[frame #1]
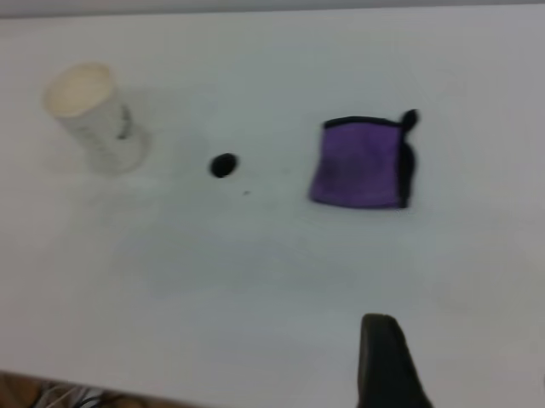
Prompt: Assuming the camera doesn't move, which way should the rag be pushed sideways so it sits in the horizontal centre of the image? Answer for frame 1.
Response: Left.

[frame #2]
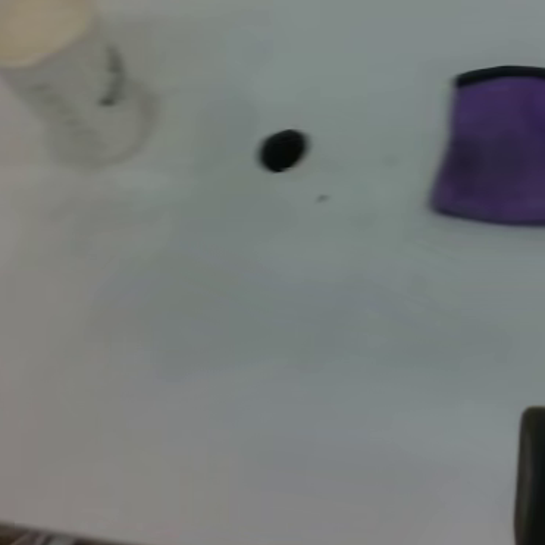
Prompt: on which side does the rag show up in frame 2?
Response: Right.

